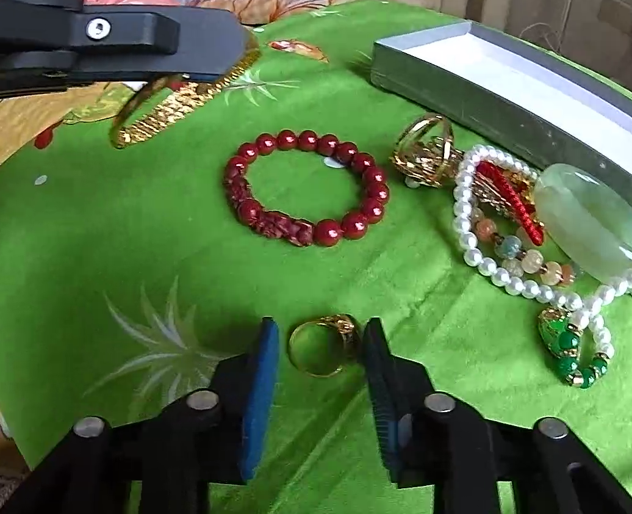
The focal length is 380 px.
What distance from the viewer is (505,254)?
5.53 inches

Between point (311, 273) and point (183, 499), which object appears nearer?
point (183, 499)

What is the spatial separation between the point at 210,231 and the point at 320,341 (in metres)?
0.07

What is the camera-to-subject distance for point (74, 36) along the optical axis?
6.1cm

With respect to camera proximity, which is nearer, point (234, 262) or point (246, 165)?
point (234, 262)

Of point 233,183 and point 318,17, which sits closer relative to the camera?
point 233,183

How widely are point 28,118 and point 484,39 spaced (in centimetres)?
83.1

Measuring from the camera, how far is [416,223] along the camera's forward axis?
0.17 metres

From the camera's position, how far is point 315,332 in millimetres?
132

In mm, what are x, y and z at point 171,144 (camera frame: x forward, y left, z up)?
(204, 86, 66)

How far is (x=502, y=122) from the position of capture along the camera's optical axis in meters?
0.20

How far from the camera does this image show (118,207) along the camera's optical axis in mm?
173

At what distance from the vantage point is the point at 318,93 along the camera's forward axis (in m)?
0.24

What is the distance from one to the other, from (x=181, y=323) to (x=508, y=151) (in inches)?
8.14

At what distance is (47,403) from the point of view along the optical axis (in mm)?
108

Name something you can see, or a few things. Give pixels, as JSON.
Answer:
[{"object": "gold ring", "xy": [323, 345]}]

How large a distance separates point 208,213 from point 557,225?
0.510 ft

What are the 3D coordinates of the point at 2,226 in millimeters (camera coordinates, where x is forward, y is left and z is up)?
(165, 186, 15)
